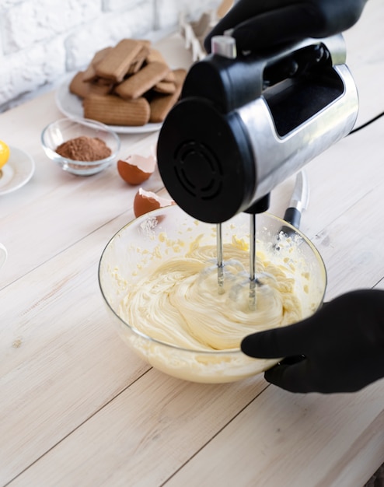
Input: Of the brown biscuit at (116,110) and the electric hand mixer, which lies nearer to the camera?
Output: electric hand mixer
Input: What gripper opening do I need for the small glass bowl at (73,132) in m? Digits only.
Output: 0.1
Input: Width of the brown biscuit at (116,110) greater than 0.093 m?
Output: No.
Input: Estimate the camera's range to the glass mixing bowl at (176,243). In m, please. Digits only.
Output: 1.1
Input: What's the distance to the small glass bowl at (73,132) from the camera position in m? Digits only.
Output: 1.3
